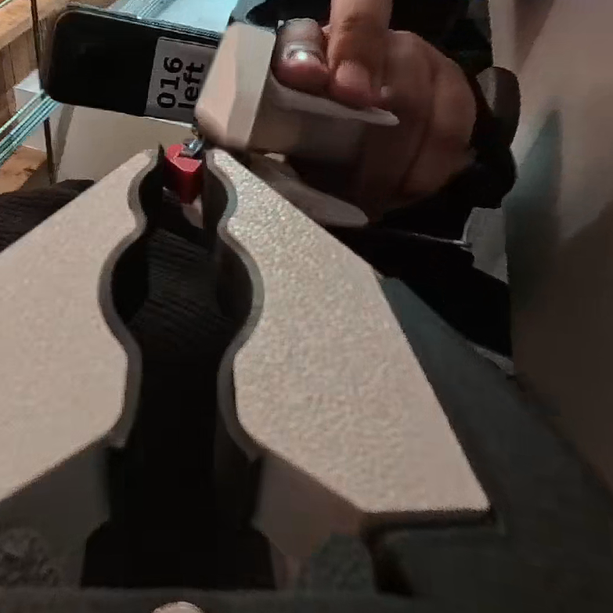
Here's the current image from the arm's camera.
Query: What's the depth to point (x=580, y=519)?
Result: About 0.074 m
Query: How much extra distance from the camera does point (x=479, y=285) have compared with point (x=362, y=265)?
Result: About 0.274 m
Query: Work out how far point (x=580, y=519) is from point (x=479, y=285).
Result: About 0.309 m
